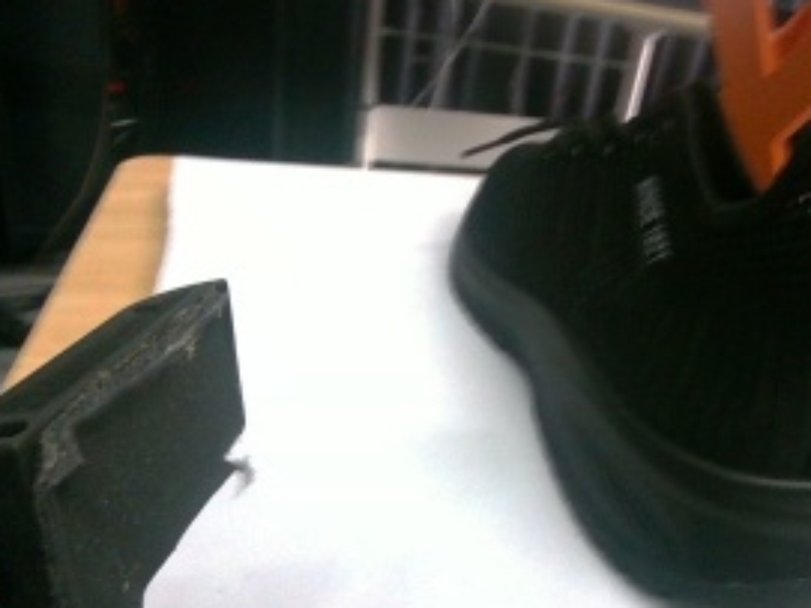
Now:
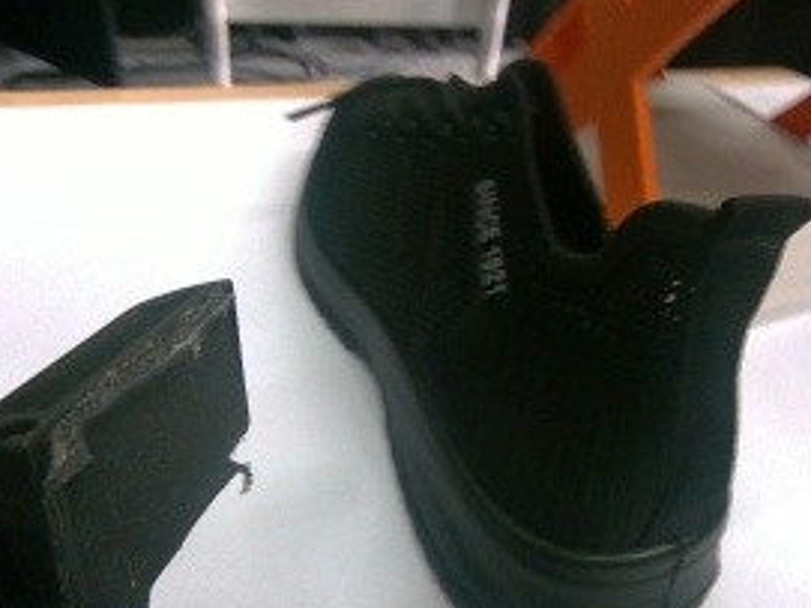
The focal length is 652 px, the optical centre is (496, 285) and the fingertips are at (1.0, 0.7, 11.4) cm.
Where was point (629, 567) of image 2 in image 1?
[797, 497]
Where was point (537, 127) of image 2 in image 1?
[699, 127]
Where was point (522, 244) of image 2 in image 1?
[684, 215]
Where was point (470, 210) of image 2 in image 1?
[633, 202]
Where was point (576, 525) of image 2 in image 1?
[742, 444]
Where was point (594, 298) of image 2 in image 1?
[756, 234]
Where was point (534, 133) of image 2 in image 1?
[697, 131]
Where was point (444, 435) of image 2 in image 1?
[603, 387]
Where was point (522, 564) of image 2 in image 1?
[681, 485]
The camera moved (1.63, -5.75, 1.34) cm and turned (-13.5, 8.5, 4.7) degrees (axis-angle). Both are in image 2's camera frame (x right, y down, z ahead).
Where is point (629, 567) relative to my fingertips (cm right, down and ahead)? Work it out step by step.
Match in image 1: (797, 497)
Lens distortion: small
Corrected for the turn = (797, 497) rotated by (13.5, -8.5, -4.7) degrees = (685, 311)
Shift in y = 311 − 567 = -256 px
Pixels from centre = 311 − 285 = 26 px
Depth = (focal length × move down − pixels from centre × move ahead) / shift = (652 × (-5.75) − 26 × 1.34) / (-256) = (-3749 − 34.84) / (-256) = -3783.84 / (-256) = 14.8 cm
Right of the camera = (x − centre x) × depth / focal length = (629 − 496) × 14.8 / 652 = 3.0 cm
Down from the camera = (y − centre y) × depth / focal length = (567 − 285) × 14.8 / 652 = 6.4 cm
Offset = (right, down, depth) − fingertips = (3.0, 6.4, 14.8) − (1.0, 0.7, 11.4) = (2.0, 5.7, 3.4) cm
Is that point where the fingertips would close? no
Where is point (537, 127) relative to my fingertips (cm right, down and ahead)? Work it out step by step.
Match in image 1: (699, 127)
Lens distortion: small
Corrected for the turn = (699, 127) rotated by (13.5, -8.5, -4.7) degrees = (589, -54)
Shift in y = -54 − 127 = -181 px
Pixels from centre = -54 − 285 = -339 px
Depth = (focal length × move down − pixels from centre × move ahead) / shift = (652 × (-5.75) − (-339) × 1.34) / (-181) = (-3749 − (-454.26)) / (-181) = -3294.74 / (-181) = 18.2 cm
Right of the camera = (x − centre x) × depth / focal length = (537 − 496) × 18.2 / 652 = 1.1 cm
Down from the camera = (y − centre y) × depth / focal length = (127 − 285) × 18.2 / 652 = -4.4 cm
Offset = (right, down, depth) − fingertips = (1.1, -4.4, 18.2) − (1.0, 0.7, 11.4) = (0.1, -5.1, 6.8) cm
Is that point where the fingertips would close? no
